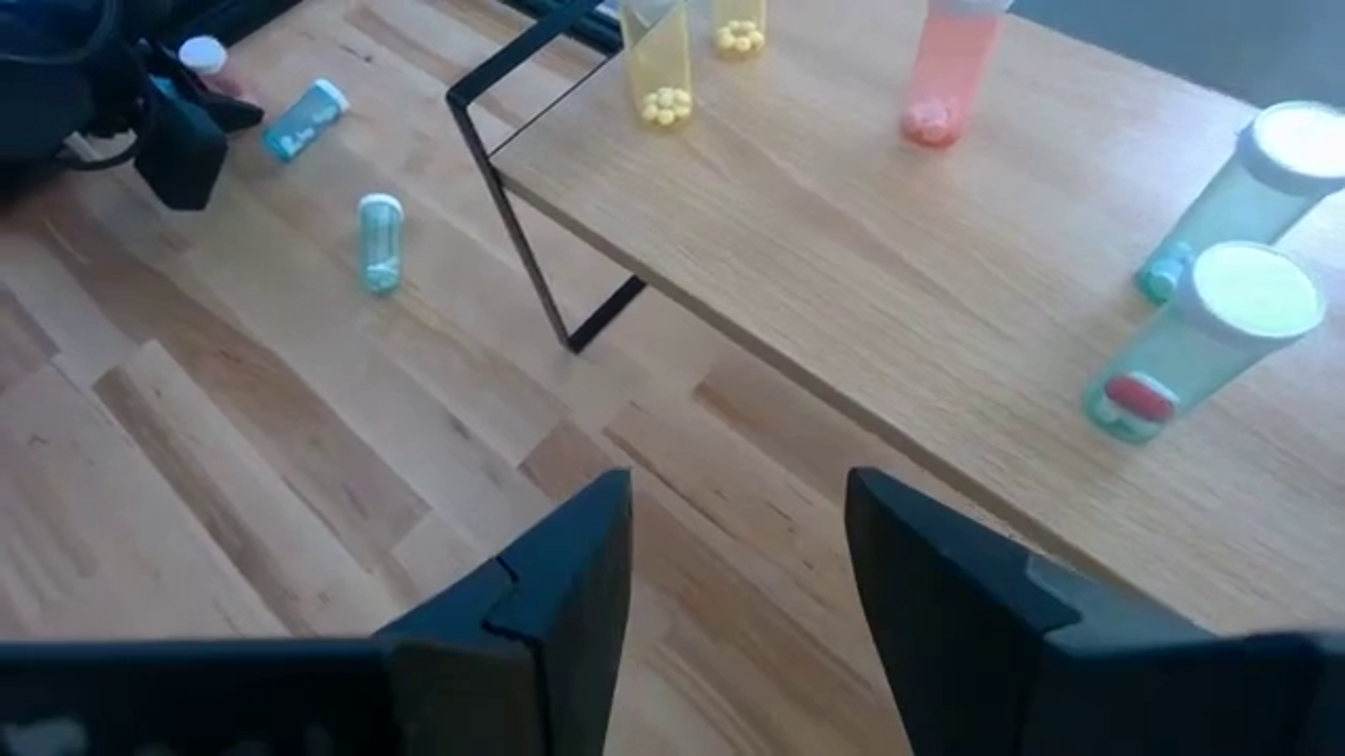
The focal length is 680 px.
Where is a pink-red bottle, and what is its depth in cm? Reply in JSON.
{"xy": [959, 32], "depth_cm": 21.8}
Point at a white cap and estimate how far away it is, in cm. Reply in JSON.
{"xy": [202, 53], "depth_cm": 47.8}
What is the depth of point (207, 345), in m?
0.419
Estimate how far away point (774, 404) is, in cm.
37.4
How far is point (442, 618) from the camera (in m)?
0.061
